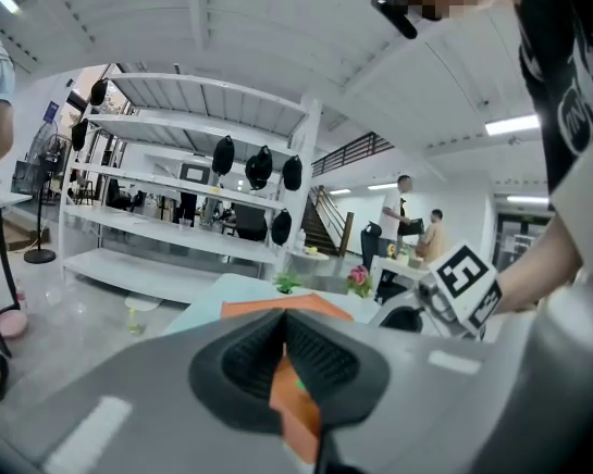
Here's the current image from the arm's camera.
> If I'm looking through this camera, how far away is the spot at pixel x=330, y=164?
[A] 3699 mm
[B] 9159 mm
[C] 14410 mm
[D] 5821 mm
[D]
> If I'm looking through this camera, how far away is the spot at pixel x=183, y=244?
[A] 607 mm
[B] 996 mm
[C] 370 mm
[B]
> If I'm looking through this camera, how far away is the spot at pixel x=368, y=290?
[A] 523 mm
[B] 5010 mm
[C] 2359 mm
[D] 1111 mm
[A]
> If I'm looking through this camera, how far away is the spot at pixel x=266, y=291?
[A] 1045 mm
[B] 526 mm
[B]
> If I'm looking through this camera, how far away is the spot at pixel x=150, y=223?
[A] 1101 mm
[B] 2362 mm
[A]
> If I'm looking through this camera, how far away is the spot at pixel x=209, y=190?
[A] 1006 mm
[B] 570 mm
[A]
